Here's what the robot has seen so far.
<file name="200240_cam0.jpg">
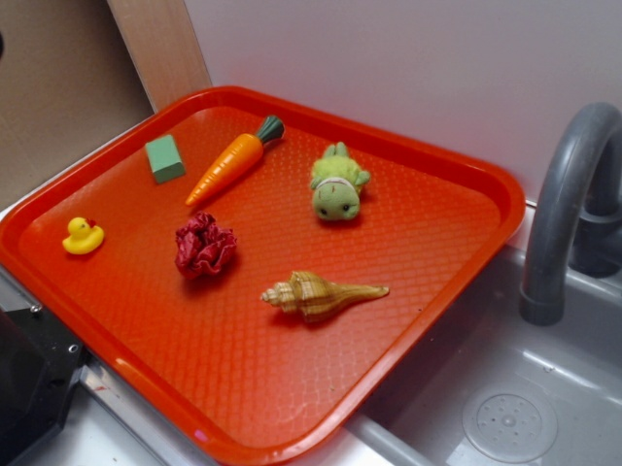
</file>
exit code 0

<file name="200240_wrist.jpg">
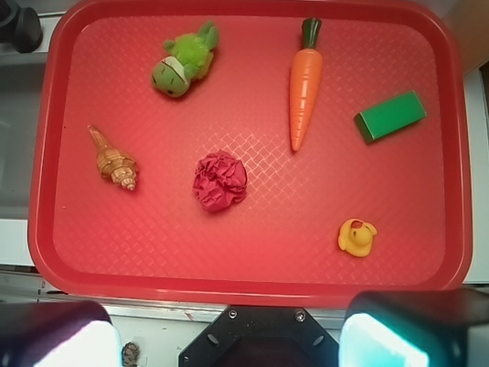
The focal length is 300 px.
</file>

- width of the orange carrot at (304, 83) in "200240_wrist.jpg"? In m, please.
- 0.026 metres
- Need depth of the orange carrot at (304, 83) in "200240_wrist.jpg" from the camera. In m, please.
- 0.265 metres
